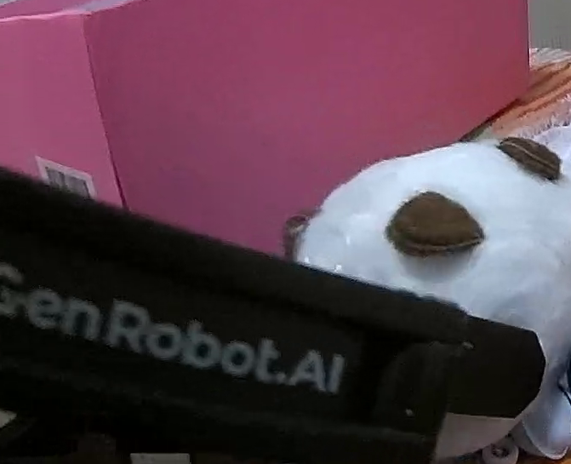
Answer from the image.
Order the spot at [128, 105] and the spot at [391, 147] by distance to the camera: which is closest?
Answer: The spot at [128, 105]
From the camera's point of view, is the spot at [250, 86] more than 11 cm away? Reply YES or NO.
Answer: YES
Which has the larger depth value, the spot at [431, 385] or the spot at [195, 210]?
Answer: The spot at [195, 210]
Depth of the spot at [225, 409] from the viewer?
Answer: Approximately 6.5 cm
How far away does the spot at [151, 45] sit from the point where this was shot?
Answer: Approximately 18.3 cm
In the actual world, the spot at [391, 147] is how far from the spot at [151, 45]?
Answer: Approximately 13.5 cm
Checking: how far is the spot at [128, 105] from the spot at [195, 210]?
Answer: Approximately 4.4 cm
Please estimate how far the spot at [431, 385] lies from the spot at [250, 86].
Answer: Approximately 15.9 cm
